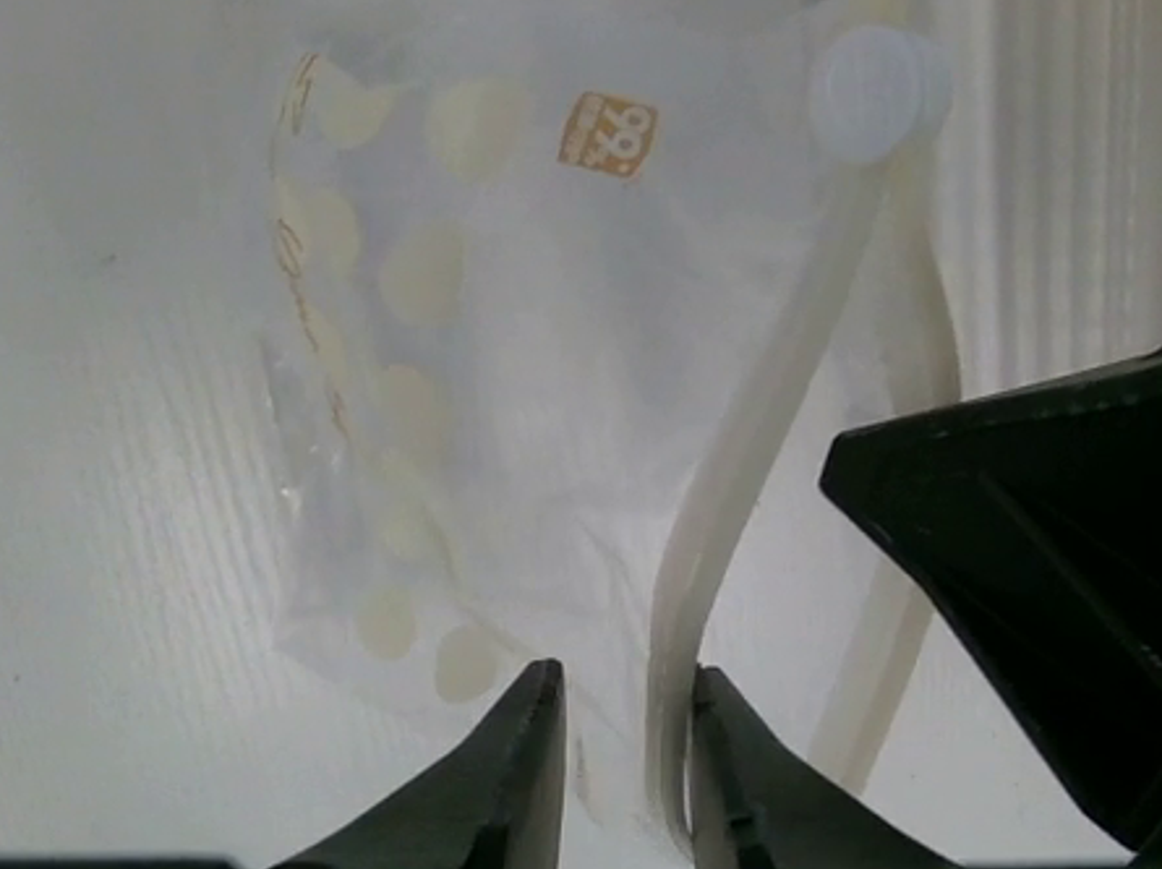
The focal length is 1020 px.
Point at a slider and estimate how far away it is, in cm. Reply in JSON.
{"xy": [876, 92], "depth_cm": 25.5}
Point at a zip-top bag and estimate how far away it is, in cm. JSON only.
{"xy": [432, 371], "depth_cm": 25.0}
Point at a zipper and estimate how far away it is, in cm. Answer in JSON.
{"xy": [776, 397], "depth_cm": 27.0}
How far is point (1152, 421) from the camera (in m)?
0.125
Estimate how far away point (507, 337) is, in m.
0.251
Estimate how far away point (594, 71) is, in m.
0.241
